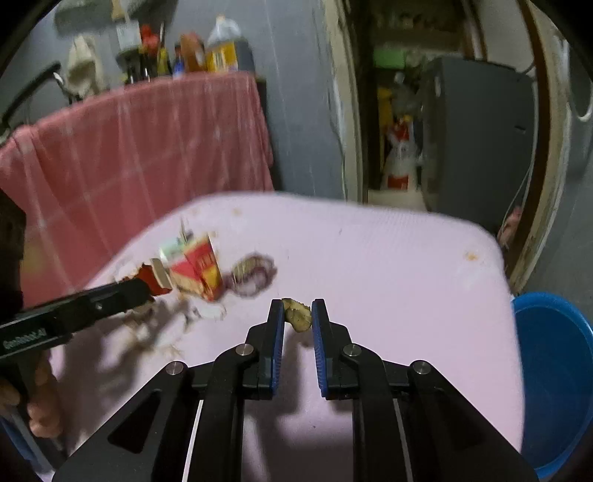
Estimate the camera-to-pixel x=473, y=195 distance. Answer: 78.2 cm
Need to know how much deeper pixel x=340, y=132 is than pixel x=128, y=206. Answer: 28.5 cm
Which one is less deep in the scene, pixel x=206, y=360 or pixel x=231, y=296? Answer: Pixel x=206, y=360
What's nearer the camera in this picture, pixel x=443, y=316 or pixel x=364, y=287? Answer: Pixel x=443, y=316
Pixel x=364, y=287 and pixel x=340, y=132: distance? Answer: 55.4 cm
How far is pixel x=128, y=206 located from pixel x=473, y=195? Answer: 119.8 cm
